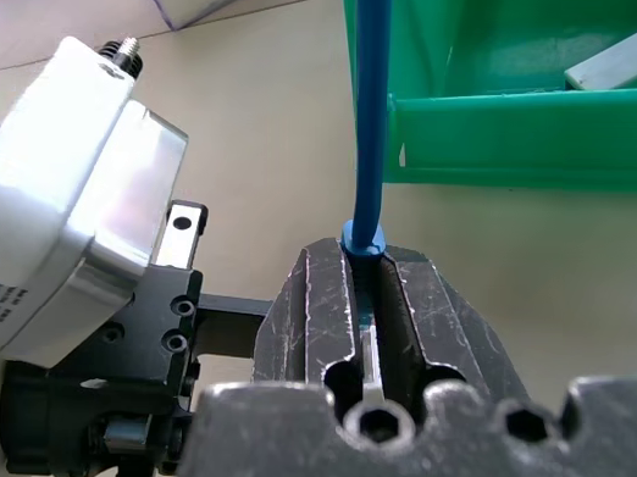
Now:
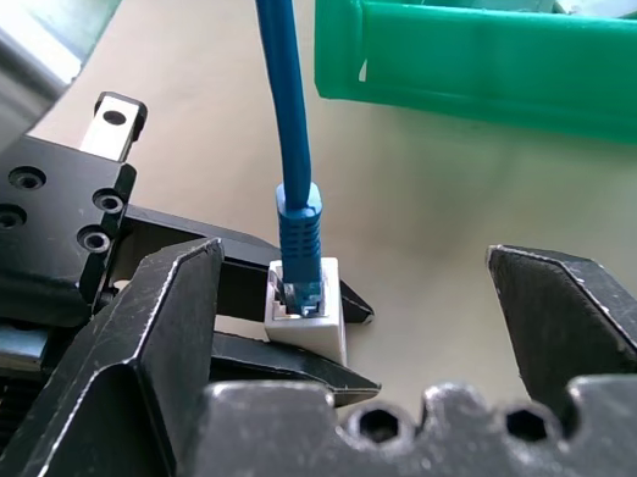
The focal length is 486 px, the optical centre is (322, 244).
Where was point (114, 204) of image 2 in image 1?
[187, 307]
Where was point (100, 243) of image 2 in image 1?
[179, 344]
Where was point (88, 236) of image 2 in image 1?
[170, 339]
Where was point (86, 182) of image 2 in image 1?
[164, 293]
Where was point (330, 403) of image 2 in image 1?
on the gripper
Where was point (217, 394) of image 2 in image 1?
on the gripper
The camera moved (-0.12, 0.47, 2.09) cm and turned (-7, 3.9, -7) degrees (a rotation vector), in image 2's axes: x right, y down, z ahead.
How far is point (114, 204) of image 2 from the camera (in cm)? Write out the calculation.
Same point in image 1: (187, 307)
Lens distortion: small
Without the rotation = (187, 307) rotated by (7, -3.9, 7) degrees = (148, 229)
Disparity in x = 148 - 114 = 34 px
Pixels from centre = 148 - 322 = -174 px
Depth = (focal length × move right - pixels from centre × move ahead) / disparity = (486 × (-0.12) - (-174) × 2.09) / 34 = (-58.32 - (-363.66)) / 34 = 305.34 / 34 = 9.0 cm
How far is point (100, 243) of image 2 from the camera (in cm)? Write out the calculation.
Same point in image 1: (179, 344)
Lens distortion: small
Without the rotation = (179, 344) rotated by (7, -3.9, 7) degrees = (137, 265)
Disparity in x = 137 - 100 = 37 px
Pixels from centre = 137 - 322 = -185 px
Depth = (focal length × move right - pixels from centre × move ahead) / disparity = (486 × (-0.12) - (-185) × 2.09) / 37 = (-58.32 - (-386.65)) / 37 = 328.33 / 37 = 8.9 cm
